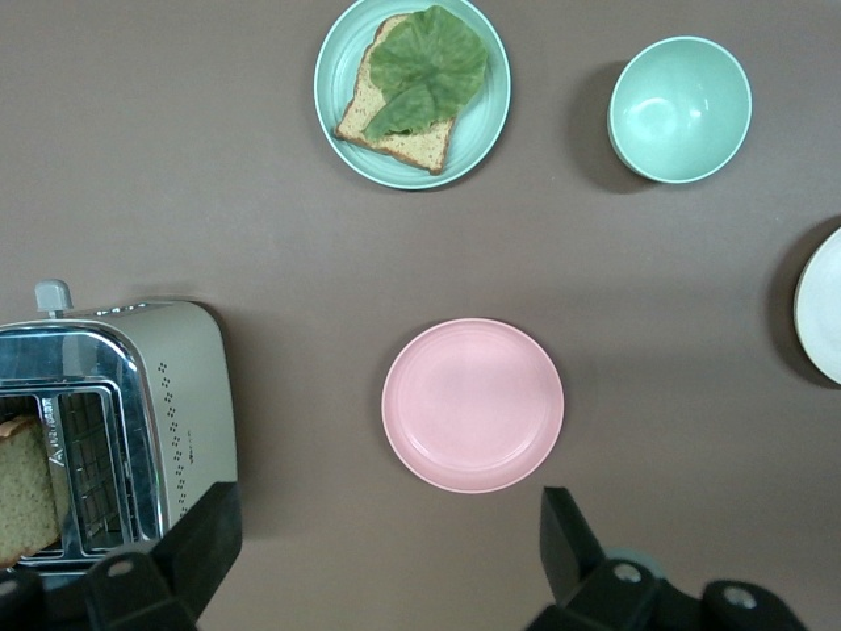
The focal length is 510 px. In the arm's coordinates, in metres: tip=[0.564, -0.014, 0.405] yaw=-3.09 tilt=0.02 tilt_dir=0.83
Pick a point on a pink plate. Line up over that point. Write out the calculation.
Pink plate: pixel (471, 393)
Where the gripper would land: (421, 340)
Gap right in the image ≈ 0.055 m
Gap up in the image ≈ -0.064 m
Image right, in the arm's axes = (cos(yaw), sin(yaw)) = (cos(-3.09), sin(-3.09)) = (-0.999, -0.052)
Image up, in the arm's axes = (-sin(yaw), cos(yaw)) = (0.052, -0.999)
Move = gap right × image right + gap up × image up = 0.055 × (-0.999, -0.052) + (-0.064) × (0.052, -0.999) = (-0.058, 0.061) m
New position = tip + move = (0.564, -0.014) + (-0.058, 0.061) = (0.506, 0.047) m
Length of the move = √((-0.058)² + 0.061²) = 0.084 m
Lined up already (within 0.02 m)? 0.084 ≥ 0.02, so no
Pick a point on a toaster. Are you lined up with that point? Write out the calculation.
Toaster: pixel (126, 387)
Where the gripper would land: (421, 340)
Gap right in the image ≈ -0.234 m
Gap up in the image ≈ -0.012 m
Image right, in the arm's axes = (cos(yaw), sin(yaw)) = (cos(-3.09), sin(-3.09)) = (-0.999, -0.052)
Image up, in the arm's axes = (-sin(yaw), cos(yaw)) = (0.052, -0.999)
Move = gap right × image right + gap up × image up = -0.234 × (-0.999, -0.052) + (-0.012) × (0.052, -0.999) = (0.233, 0.024) m
New position = tip + move = (0.564, -0.014) + (0.233, 0.024) = (0.797, 0.010) m
Length of the move = √(0.233² + 0.024²) = 0.234 m
Lined up (within 0.02 m)? 0.234 ≥ 0.02, so no
